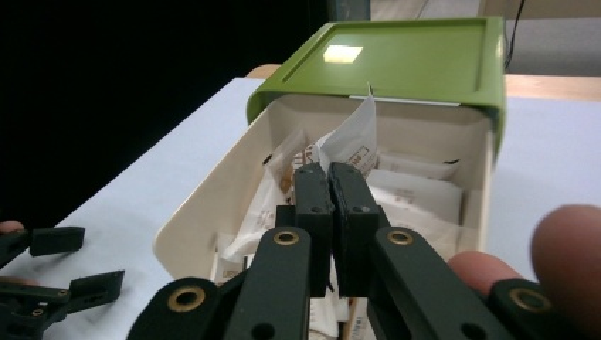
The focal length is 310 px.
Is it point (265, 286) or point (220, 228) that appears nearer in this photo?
point (265, 286)

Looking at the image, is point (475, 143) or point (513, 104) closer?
point (475, 143)

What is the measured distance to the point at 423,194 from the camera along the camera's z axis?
0.186 metres

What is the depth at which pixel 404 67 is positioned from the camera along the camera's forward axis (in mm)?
193

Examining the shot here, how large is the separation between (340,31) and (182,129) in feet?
0.903

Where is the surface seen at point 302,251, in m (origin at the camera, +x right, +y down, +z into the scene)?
(0.001, 0.018, 0.066)

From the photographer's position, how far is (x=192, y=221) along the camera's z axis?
16.3 cm

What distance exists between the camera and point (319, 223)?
3.06 inches

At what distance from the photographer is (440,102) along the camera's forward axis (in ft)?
0.511

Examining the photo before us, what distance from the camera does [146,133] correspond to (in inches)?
36.89

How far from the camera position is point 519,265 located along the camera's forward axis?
0.214m

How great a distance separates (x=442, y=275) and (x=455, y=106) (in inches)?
5.15

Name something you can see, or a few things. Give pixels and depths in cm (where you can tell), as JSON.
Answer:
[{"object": "open cream plastic drawer", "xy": [206, 206], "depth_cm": 17.0}, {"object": "thin white paper sachet", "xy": [352, 139]}, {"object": "green lidded box", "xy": [396, 57], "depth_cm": 20.6}]

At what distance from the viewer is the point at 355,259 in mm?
78

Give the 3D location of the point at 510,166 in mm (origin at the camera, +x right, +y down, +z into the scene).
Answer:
(192, -3, 279)

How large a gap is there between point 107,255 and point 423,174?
0.947 ft

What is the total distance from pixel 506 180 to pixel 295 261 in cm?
27.4

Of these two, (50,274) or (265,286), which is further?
(50,274)
